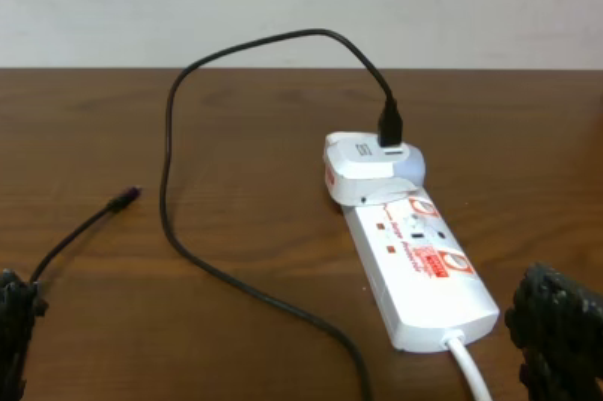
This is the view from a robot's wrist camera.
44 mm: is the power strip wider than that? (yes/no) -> yes
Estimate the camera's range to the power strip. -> From the lens, the power strip is about 274 mm away.
